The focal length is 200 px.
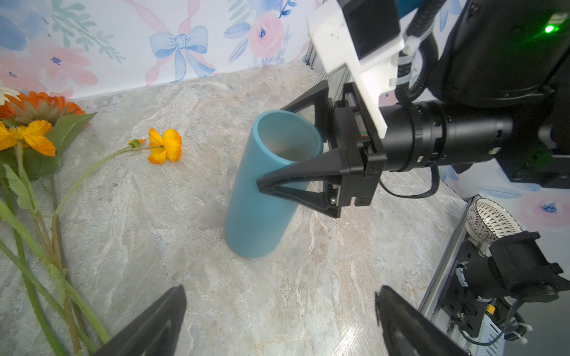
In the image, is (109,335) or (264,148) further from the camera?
(109,335)

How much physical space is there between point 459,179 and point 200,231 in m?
0.74

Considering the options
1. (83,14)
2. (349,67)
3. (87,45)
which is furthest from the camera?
(87,45)

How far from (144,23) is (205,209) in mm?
402

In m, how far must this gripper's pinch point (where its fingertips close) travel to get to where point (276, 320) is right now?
0.24

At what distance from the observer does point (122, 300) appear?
10.27 inches

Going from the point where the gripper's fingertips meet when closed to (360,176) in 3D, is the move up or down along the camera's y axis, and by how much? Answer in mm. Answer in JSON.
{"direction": "up", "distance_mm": 55}

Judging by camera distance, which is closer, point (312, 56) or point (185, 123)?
point (185, 123)

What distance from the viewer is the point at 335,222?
0.41 meters

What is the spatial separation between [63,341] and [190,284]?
0.14 metres

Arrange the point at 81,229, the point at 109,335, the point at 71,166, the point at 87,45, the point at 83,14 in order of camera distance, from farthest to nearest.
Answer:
the point at 87,45 > the point at 83,14 > the point at 71,166 > the point at 81,229 > the point at 109,335

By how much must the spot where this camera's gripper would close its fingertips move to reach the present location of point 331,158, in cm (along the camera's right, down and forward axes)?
(4.1, -6.9, 6.3)

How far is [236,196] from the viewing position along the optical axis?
23.9cm

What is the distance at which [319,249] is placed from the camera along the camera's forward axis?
1.221ft

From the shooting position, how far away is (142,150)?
388 mm

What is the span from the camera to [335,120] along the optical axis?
181mm

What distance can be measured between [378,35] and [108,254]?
0.39 m

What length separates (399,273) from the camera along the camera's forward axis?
38.8 cm

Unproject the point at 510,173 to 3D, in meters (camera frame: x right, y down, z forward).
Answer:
(0.191, -0.008, 0.164)

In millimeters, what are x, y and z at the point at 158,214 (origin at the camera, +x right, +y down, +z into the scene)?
(-203, 49, 330)

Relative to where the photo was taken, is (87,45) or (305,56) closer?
(87,45)

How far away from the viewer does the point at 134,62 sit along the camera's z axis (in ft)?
1.50

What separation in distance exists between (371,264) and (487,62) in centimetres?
33.9

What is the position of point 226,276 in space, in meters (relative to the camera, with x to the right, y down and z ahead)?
(-0.084, 0.136, 0.308)

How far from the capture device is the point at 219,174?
15.88 inches

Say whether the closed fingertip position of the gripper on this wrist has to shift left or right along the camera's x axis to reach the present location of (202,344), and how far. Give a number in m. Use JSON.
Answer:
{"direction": "left", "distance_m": 0.100}

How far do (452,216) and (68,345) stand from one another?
75.6 centimetres
